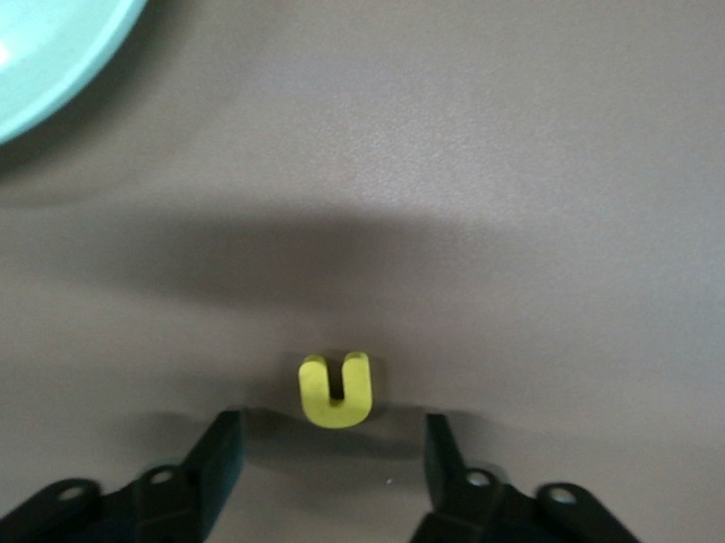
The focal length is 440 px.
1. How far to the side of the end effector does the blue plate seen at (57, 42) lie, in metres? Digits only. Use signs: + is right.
-0.08
